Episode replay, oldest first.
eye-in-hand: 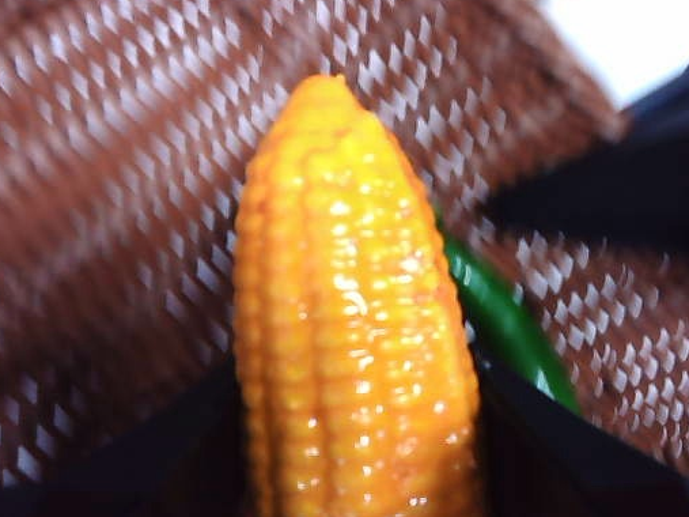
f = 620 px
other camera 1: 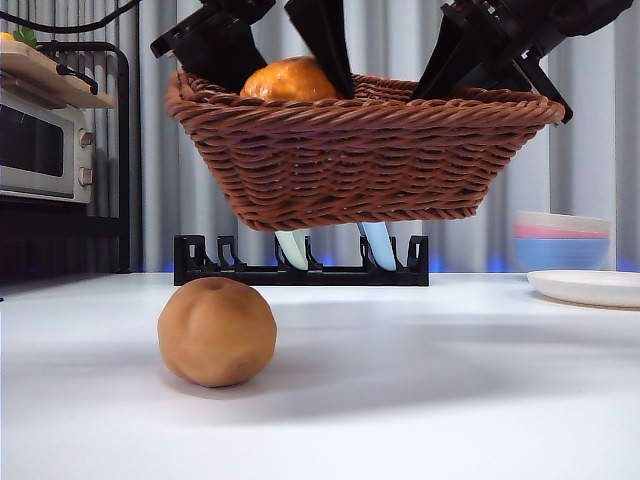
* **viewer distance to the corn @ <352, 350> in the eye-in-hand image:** 0.10 metres
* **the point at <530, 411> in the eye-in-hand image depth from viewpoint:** 0.10 metres
